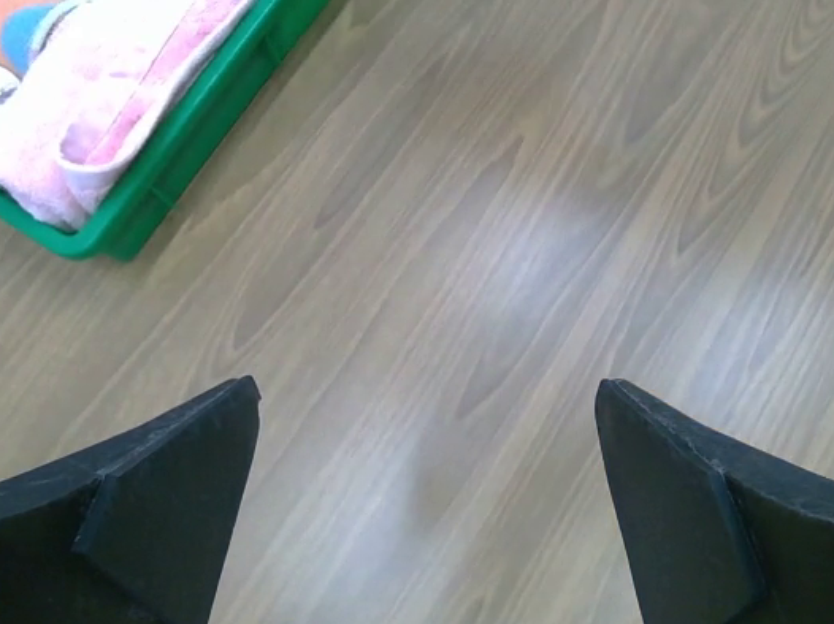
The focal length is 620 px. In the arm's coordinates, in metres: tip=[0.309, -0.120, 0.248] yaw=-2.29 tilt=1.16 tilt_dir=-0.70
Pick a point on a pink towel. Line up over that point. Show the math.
Pink towel: pixel (113, 83)
Where the gripper would land: (461, 454)
Offset right in the image ≈ -0.196 m
Offset up in the image ≈ 0.207 m
Image right, in the arm's axes = (cos(yaw), sin(yaw)) = (cos(-2.29), sin(-2.29)) = (-0.659, -0.752)
Image up, in the arm's axes = (-sin(yaw), cos(yaw)) = (0.752, -0.659)
Move = offset right × image right + offset up × image up = -0.196 × (-0.659, -0.752) + 0.207 × (0.752, -0.659) = (0.285, 0.011) m
Target = tip + move = (0.309, -0.120) + (0.285, 0.011) = (0.594, -0.109) m
Distance to move = √(0.285² + 0.011²) = 0.285 m
Lined up before moving (within 0.02 m)? 0.285 ≥ 0.02, so no
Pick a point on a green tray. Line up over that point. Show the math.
Green tray: pixel (208, 140)
Where the gripper would land: (461, 454)
Offset right in the image ≈ -0.166 m
Offset up in the image ≈ 0.206 m
Image right, in the arm's axes = (cos(yaw), sin(yaw)) = (cos(-2.29), sin(-2.29)) = (-0.659, -0.752)
Image up, in the arm's axes = (-sin(yaw), cos(yaw)) = (0.752, -0.659)
Move = offset right × image right + offset up × image up = -0.166 × (-0.659, -0.752) + 0.206 × (0.752, -0.659) = (0.264, -0.011) m
Target = tip + move = (0.309, -0.120) + (0.264, -0.011) = (0.573, -0.131) m
Distance to move = √(0.264² + (-0.011)²) = 0.264 m
Lined up before moving (within 0.02 m)? 0.264 ≥ 0.02, so no
